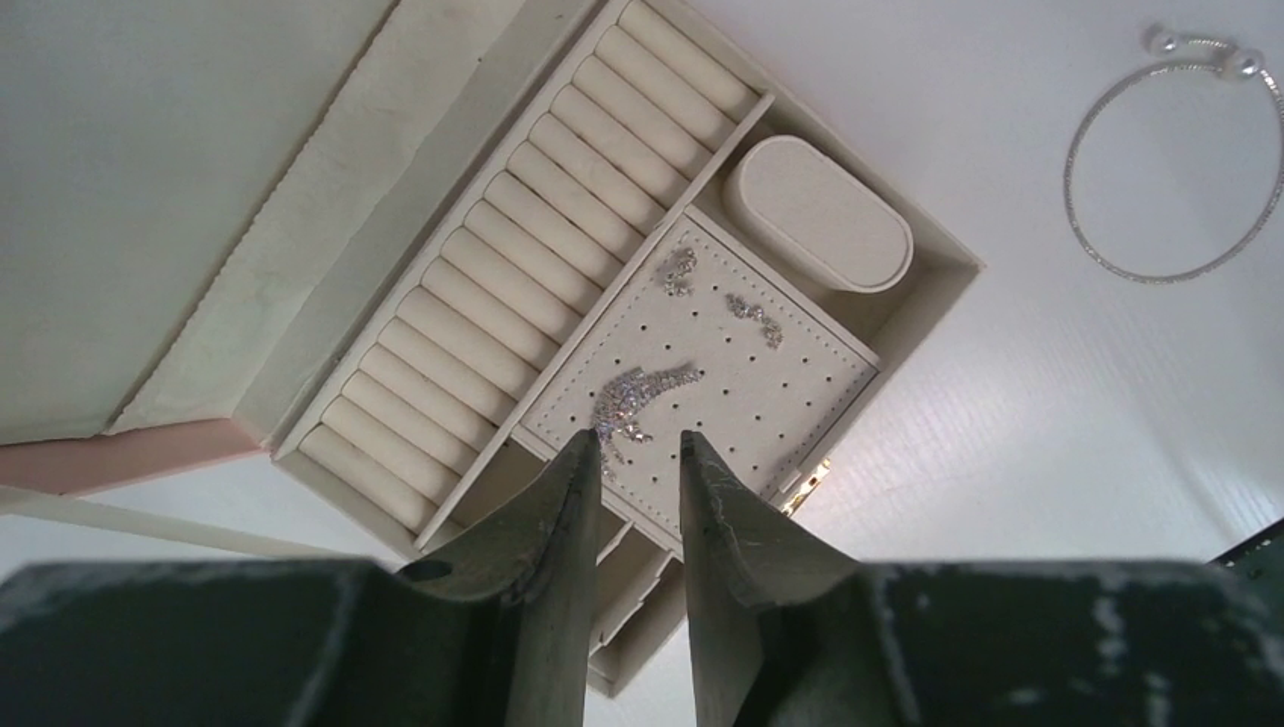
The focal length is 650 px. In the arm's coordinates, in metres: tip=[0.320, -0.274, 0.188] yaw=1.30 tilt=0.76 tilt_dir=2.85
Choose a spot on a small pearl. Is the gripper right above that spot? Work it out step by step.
Small pearl: pixel (1242, 67)
Going straight down, the gripper lands at: (634, 379)
Error right in the image: about 0.291 m
Error up in the image: about 0.140 m
Image right, in the arm's axes = (cos(yaw), sin(yaw)) = (cos(1.30), sin(1.30)) = (0.267, 0.964)
Image up, in the arm's axes = (-sin(yaw), cos(yaw)) = (-0.964, 0.267)
Move = error right * image right + error up * image up = 0.291 * (0.267, 0.964) + 0.140 * (-0.964, 0.267) = (-0.057, 0.318) m
Target = tip + move = (0.320, -0.274) + (-0.057, 0.318) = (0.263, 0.044) m
Length of the move = sqrt((-0.057)^2 + 0.318^2) = 0.323 m
Lined up (within 0.02 m)? 0.323 >= 0.02, so no
